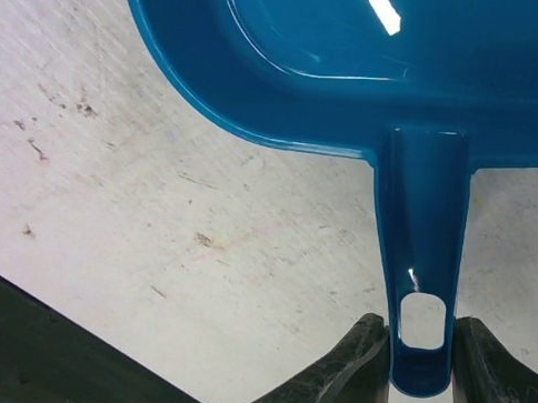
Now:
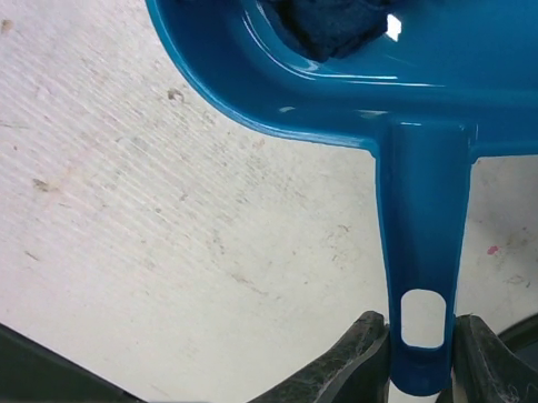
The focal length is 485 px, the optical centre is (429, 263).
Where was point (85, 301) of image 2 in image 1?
[202, 338]
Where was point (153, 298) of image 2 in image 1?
[283, 353]
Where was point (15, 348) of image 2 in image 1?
[98, 354]
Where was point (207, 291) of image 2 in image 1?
hidden
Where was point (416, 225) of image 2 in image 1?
moved
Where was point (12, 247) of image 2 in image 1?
[138, 279]
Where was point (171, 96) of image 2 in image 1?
hidden
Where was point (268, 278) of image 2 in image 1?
hidden
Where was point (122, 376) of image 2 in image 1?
[211, 397]
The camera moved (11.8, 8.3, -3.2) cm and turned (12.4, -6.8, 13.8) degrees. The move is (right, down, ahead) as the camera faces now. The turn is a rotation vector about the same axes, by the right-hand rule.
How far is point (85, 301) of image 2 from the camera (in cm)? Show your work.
Same point in image 1: (202, 338)
Lens distortion: too large to triangulate
Estimated depth ≈ 24.9 cm
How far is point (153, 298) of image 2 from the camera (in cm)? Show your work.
Same point in image 1: (283, 353)
Lens distortion: small
Without the rotation = (283, 353) rotated by (-12.4, 6.8, -13.8) degrees = (375, 491)
Parallax in x = 375 − 153 = 222 px
Pixels from centre = 375 − 429 = -54 px
Depth = (focal length × move right − pixels from centre × move ahead) ÷ parallax = (485 × 11.8 − (-54) × (-3.2)) ÷ 222 = (5723 − 172.8) ÷ 222 = 5550.2 ÷ 222 = 25.0 cm
